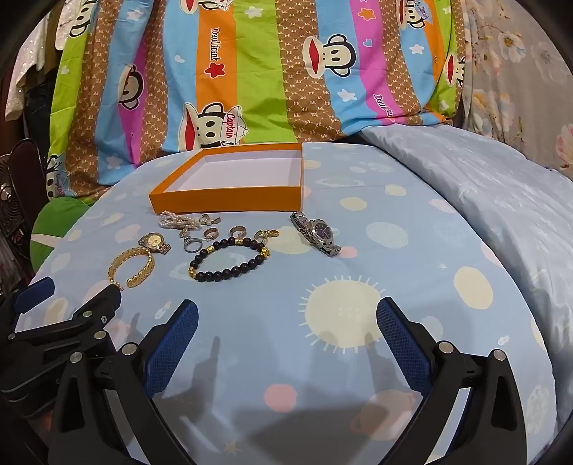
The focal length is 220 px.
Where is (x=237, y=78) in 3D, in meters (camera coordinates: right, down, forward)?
(-0.160, -0.513, 0.551)

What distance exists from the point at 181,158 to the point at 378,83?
0.703m

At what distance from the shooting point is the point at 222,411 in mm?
99

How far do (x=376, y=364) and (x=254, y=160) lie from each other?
39.7cm

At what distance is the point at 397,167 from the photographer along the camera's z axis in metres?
0.389

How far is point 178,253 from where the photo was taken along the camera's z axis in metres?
0.213

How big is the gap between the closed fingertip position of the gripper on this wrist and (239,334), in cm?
4.8

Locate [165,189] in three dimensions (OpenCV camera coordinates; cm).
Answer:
(-18.6, -7.8, 29.3)

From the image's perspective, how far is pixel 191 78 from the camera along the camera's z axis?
50.8cm

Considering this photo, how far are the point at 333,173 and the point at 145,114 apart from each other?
2.279ft

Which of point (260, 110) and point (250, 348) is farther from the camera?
point (260, 110)

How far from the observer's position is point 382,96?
611 mm

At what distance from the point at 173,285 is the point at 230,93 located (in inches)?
24.73

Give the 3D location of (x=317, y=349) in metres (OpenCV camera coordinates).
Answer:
(0.019, 0.072, 0.134)

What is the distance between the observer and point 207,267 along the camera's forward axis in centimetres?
19.5

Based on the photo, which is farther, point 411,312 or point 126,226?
point 126,226

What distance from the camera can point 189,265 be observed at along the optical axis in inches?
7.77

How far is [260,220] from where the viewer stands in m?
0.251

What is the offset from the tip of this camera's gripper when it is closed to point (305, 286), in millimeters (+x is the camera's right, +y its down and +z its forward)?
(13, 0, 46)

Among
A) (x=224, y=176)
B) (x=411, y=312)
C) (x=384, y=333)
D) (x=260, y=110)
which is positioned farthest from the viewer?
(x=260, y=110)

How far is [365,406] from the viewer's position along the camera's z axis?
10.0cm

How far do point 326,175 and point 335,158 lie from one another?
9.7cm

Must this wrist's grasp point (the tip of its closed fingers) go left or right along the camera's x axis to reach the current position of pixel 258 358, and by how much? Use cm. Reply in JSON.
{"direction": "left", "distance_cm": 2.0}

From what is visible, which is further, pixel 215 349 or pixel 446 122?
pixel 446 122

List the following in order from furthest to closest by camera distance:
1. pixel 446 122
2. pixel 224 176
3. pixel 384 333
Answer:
pixel 446 122 > pixel 224 176 > pixel 384 333

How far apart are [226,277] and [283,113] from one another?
0.585 metres

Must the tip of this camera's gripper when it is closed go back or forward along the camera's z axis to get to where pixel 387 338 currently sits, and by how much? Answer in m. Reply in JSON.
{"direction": "back", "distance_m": 0.033}
